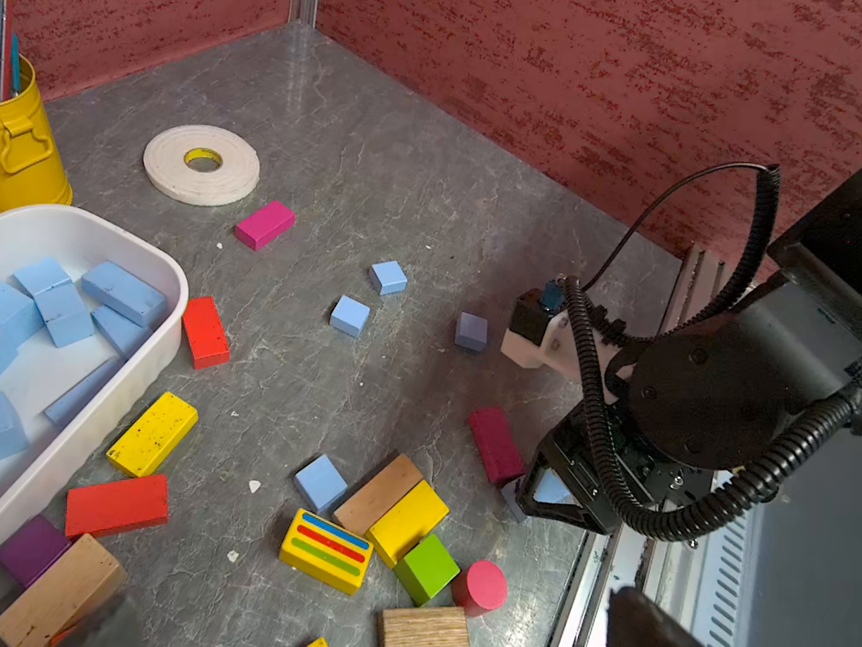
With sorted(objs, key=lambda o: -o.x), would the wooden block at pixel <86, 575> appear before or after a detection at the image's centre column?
after

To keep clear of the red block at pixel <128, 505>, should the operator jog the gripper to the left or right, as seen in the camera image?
right

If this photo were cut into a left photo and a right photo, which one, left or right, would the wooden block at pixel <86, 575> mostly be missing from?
right

